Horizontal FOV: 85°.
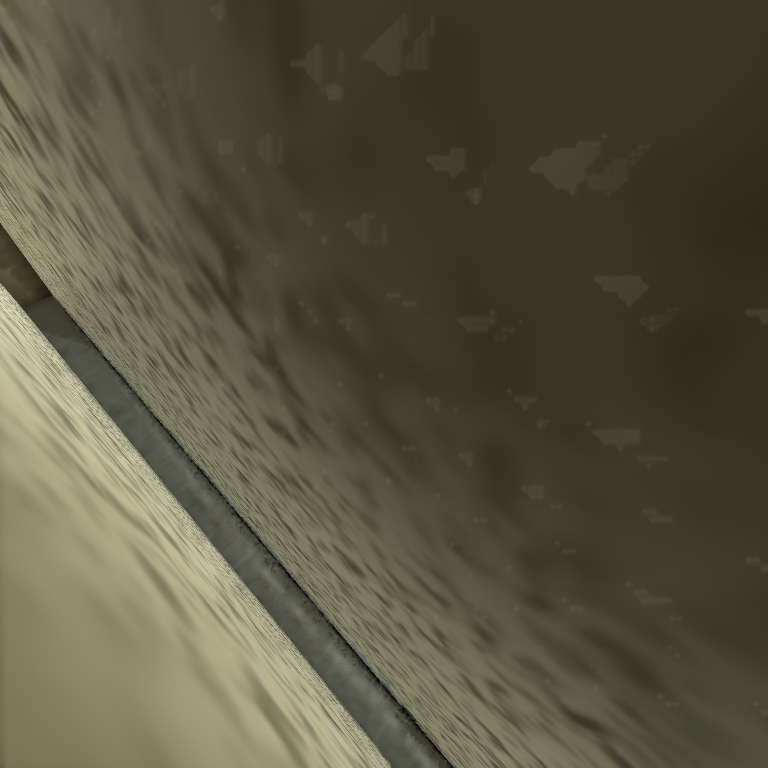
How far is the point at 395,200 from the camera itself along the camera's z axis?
10.5 cm

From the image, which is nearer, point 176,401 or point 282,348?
point 282,348

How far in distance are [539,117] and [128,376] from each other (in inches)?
51.45

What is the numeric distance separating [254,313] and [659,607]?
0.204 m

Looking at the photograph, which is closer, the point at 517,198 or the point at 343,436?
the point at 517,198

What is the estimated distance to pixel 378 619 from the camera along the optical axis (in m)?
0.513

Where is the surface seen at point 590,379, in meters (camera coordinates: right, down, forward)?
(0.047, -0.001, 0.094)

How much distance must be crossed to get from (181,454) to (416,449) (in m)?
1.290

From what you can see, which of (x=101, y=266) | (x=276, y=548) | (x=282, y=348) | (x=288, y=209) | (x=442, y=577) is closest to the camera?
(x=288, y=209)

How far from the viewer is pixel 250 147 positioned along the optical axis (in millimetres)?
135

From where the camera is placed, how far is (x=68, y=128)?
0.257m

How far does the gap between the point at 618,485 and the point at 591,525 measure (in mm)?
23

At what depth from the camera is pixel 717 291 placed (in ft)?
0.222

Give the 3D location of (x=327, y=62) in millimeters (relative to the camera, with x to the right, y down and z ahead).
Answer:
(-13, -74, 95)

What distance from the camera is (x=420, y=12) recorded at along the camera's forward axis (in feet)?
0.246

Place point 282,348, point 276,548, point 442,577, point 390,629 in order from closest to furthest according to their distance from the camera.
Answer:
point 282,348 → point 442,577 → point 390,629 → point 276,548

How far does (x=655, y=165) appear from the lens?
0.064m

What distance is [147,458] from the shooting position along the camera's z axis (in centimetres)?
125.7

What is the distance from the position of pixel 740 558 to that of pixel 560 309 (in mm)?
70

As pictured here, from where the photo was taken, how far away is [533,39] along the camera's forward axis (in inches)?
2.58

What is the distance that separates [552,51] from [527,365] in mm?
63

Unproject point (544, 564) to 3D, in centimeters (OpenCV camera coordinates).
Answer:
(6.0, 6.8, 15.6)
